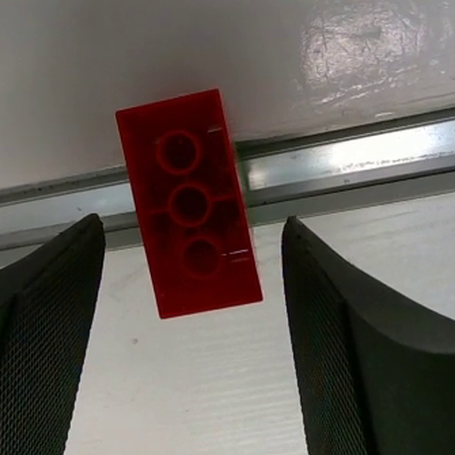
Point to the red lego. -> (x=186, y=201)
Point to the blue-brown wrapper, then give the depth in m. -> Can't see any blue-brown wrapper.
